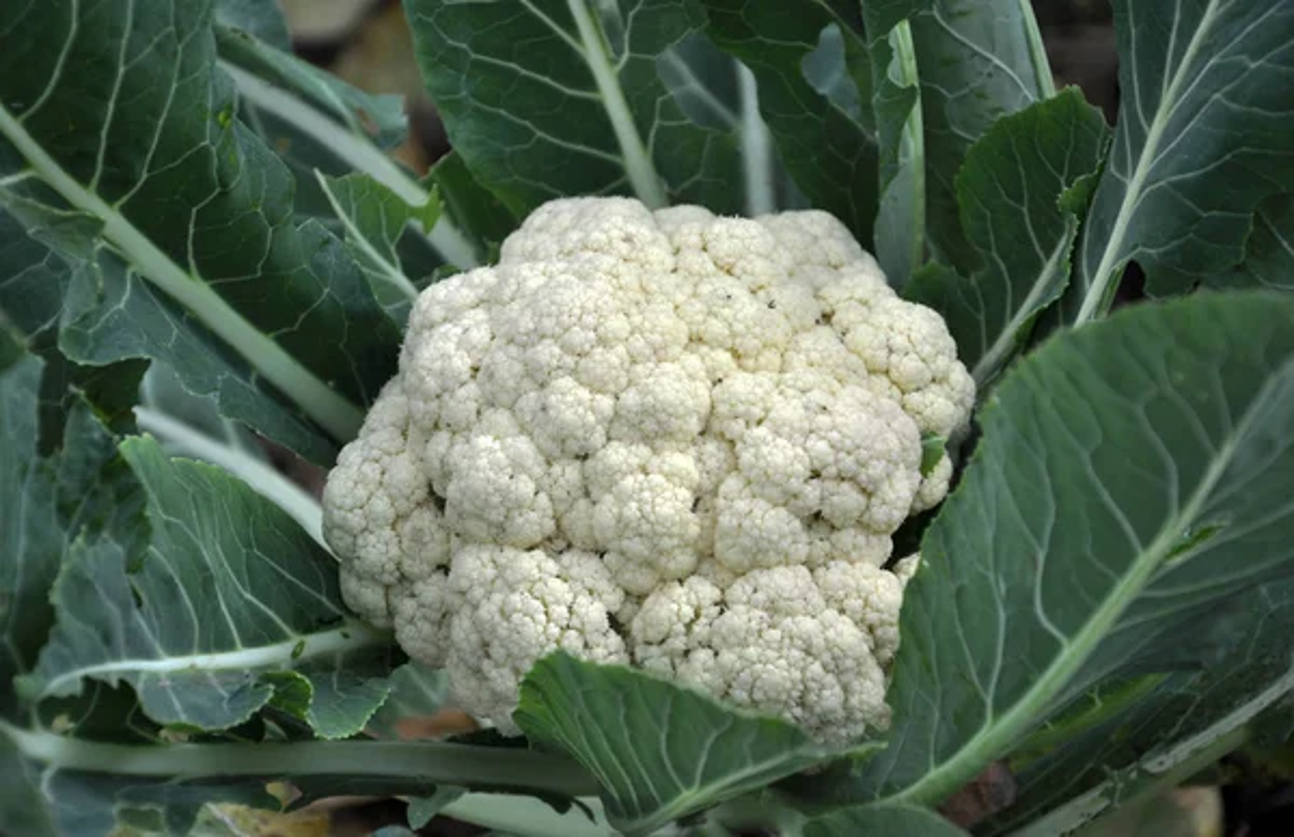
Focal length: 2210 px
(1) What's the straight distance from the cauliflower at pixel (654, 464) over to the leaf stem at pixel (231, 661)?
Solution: around 0.120 m
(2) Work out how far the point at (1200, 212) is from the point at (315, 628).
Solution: around 0.265 m
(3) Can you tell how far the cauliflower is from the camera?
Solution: around 0.579 m
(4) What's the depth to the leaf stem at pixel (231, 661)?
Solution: around 0.563 m
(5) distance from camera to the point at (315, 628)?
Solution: around 0.600 m
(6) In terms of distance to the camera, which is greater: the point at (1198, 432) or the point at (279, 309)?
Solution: the point at (279, 309)
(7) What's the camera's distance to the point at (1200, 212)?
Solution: around 0.598 m
